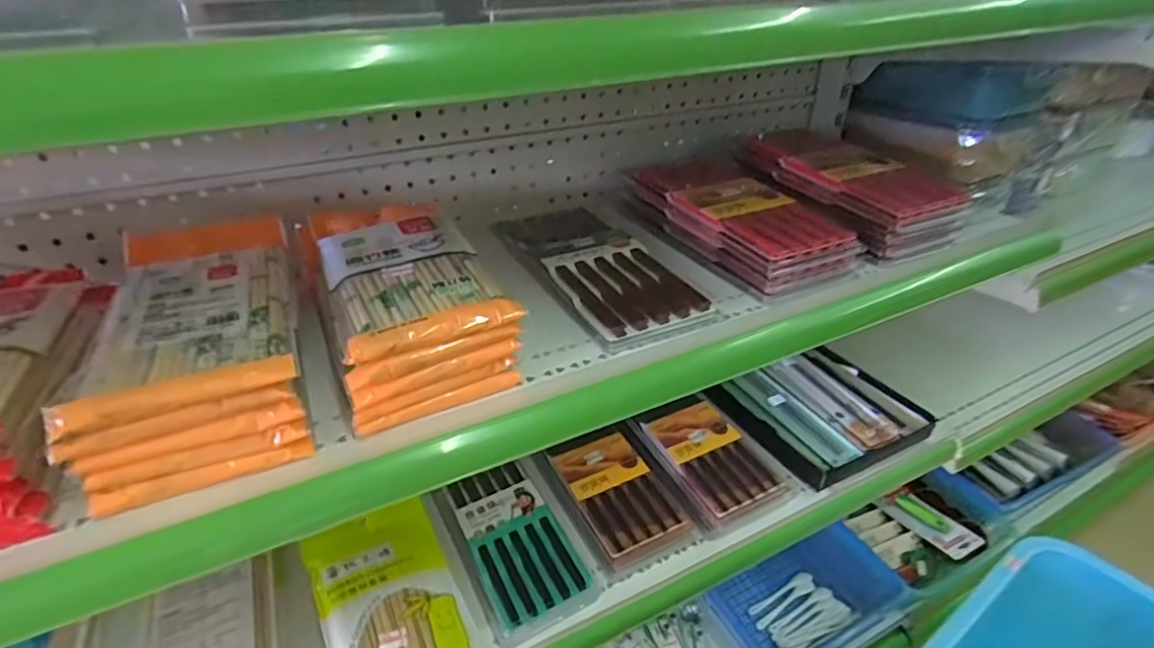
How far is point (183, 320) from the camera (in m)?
0.39
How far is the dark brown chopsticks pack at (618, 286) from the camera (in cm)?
57.0
